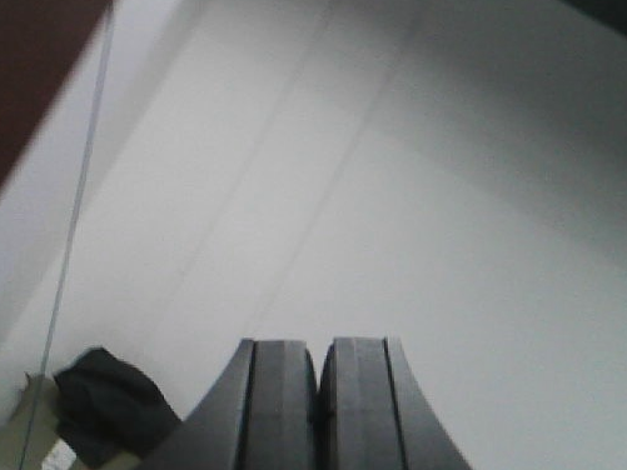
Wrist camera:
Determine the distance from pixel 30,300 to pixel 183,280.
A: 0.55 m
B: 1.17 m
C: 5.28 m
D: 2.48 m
A
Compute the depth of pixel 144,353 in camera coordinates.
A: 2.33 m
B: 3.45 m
A
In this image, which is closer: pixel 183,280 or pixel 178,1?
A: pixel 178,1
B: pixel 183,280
A
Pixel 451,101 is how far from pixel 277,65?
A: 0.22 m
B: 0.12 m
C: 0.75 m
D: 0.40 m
C
